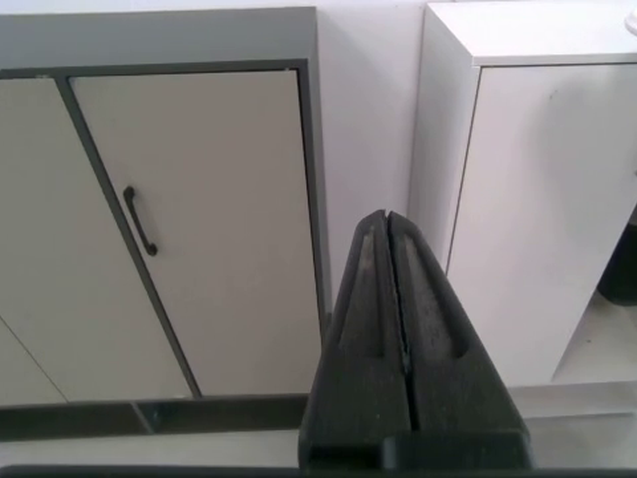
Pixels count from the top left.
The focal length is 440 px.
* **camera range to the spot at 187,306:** 591 mm.
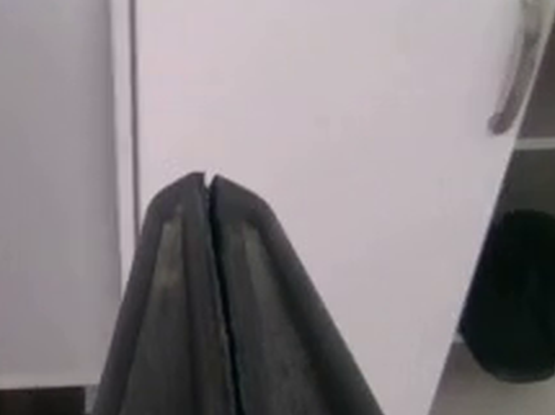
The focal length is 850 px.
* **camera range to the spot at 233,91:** 444 mm.
